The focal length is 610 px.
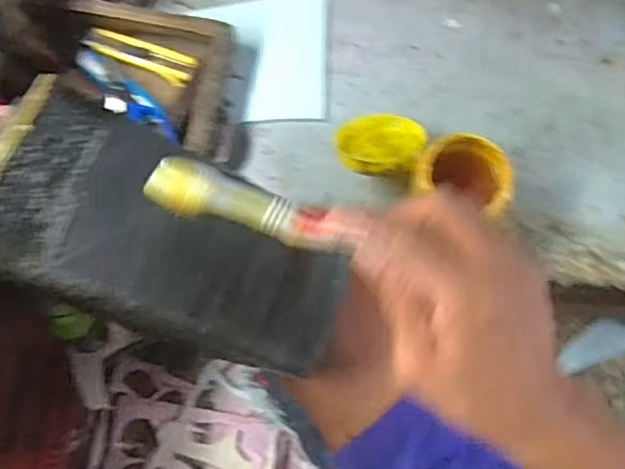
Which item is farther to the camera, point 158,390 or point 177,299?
point 158,390

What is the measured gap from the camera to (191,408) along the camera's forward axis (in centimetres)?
108.6

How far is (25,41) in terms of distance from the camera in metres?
0.71

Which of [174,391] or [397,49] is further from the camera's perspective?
[174,391]

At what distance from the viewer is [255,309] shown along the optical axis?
0.40 m

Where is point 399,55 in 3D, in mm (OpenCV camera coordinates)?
(108, -219, 714)

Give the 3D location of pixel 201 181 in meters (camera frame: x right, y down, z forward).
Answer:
(-0.058, -0.030, 0.331)

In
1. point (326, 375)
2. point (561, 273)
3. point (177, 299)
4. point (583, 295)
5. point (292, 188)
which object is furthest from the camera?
point (583, 295)

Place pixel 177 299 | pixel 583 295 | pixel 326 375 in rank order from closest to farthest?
1. pixel 177 299
2. pixel 326 375
3. pixel 583 295

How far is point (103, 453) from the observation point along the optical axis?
3.551ft

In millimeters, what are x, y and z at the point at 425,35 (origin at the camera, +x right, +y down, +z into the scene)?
(141, -246, 718)

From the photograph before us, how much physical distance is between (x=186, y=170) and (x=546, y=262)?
1.416 feet

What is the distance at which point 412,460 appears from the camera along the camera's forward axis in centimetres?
45.7

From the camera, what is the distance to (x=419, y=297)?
1.045ft

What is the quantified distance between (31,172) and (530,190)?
0.51m

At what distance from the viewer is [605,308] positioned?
1017 millimetres

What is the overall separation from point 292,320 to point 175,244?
3.72 inches

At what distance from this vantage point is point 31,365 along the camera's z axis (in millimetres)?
939

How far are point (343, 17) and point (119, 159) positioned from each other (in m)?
0.46

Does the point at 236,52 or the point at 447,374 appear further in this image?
the point at 236,52

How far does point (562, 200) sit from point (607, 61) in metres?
0.19

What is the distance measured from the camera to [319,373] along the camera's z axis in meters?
0.48

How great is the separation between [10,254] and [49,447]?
0.80 m
